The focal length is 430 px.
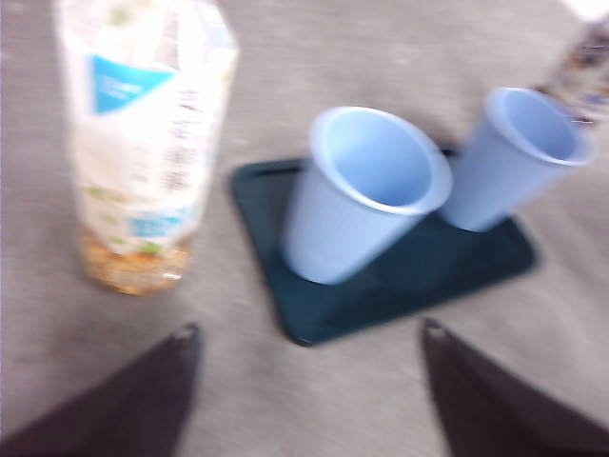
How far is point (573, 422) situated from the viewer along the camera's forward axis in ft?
0.24

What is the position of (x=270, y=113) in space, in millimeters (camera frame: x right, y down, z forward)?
(-40, -112, 419)

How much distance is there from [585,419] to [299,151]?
13.66 inches

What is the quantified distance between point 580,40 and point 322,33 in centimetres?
28.0

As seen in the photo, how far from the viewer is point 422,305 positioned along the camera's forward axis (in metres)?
0.33

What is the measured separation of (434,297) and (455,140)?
0.22 m

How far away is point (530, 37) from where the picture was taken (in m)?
0.71

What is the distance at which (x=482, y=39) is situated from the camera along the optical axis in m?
0.66

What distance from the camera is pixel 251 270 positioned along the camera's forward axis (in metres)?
0.31

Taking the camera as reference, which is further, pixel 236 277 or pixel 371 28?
pixel 371 28

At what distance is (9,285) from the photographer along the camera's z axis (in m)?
0.26

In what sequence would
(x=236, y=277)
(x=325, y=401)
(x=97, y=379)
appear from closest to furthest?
(x=97, y=379)
(x=325, y=401)
(x=236, y=277)

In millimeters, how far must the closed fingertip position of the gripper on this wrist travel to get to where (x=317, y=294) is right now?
189

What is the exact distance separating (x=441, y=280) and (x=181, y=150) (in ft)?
0.81

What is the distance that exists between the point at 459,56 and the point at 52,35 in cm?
49.2

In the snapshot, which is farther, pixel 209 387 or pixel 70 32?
pixel 209 387

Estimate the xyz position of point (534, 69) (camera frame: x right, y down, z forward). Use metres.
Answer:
(0.333, -0.238, 0.650)

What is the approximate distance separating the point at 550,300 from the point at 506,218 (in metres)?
0.09

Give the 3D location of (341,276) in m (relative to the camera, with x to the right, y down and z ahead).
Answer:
(0.021, 0.035, 0.313)

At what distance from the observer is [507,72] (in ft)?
2.03

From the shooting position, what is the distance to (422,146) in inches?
10.99

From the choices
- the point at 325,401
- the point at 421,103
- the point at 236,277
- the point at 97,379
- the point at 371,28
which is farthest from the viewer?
the point at 371,28

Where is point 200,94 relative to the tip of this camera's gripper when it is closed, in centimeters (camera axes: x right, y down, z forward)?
(-4.4, -8.1, 4.3)

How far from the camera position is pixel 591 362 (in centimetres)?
36.0

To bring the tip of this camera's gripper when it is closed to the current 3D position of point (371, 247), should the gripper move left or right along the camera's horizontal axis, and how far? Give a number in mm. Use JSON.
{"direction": "right", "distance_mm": 37}

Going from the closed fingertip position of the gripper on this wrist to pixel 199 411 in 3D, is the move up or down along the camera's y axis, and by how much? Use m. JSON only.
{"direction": "down", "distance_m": 0.076}
